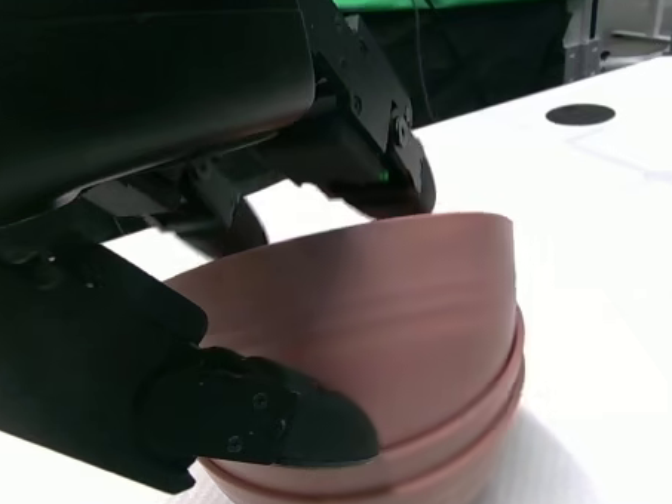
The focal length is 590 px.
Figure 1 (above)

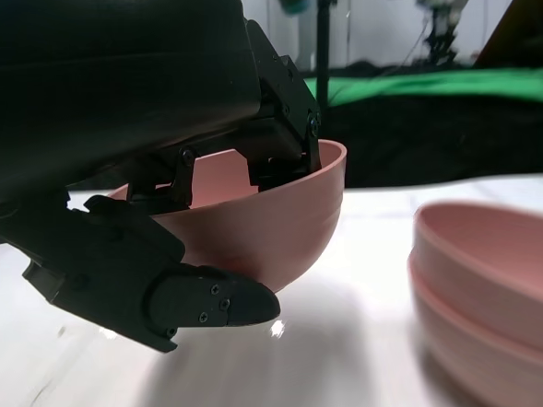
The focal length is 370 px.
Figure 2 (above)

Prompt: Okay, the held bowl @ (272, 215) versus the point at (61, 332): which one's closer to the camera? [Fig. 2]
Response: held bowl @ (272, 215)

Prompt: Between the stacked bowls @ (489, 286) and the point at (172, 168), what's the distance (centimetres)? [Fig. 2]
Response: 12.6

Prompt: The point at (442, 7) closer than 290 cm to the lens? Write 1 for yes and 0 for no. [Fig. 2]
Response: 1

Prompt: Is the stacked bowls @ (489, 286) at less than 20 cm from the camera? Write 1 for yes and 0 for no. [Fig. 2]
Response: 1

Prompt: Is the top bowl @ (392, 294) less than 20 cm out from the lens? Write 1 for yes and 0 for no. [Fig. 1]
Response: 1

